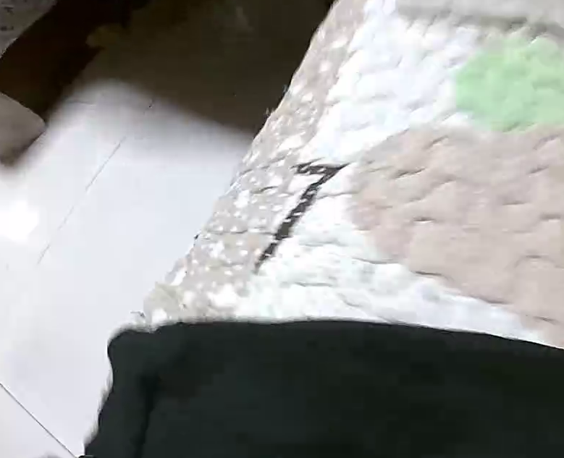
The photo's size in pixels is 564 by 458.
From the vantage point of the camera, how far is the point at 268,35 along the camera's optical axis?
2.894 ft

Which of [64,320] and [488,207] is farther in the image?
[64,320]

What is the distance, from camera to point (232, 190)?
0.230 metres

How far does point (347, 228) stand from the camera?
182 millimetres

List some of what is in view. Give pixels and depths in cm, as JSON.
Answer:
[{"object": "quilt", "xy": [516, 143], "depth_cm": 17.9}, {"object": "pants", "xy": [516, 433], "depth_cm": 11.7}]

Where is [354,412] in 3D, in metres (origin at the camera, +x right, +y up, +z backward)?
(0.026, -0.058, -0.137)

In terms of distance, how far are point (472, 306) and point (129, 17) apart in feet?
3.801

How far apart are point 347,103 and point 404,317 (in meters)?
0.116

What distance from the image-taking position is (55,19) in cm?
91.6

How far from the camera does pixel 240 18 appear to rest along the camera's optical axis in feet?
3.120

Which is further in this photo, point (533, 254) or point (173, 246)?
point (173, 246)

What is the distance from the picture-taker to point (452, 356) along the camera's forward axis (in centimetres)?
13.7

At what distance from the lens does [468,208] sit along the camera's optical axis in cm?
16.9

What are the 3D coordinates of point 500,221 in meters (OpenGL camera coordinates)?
(0.087, 0.008, -0.162)

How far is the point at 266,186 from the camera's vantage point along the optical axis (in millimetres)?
215

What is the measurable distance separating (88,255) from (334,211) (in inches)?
24.60

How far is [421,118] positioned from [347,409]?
0.135 m
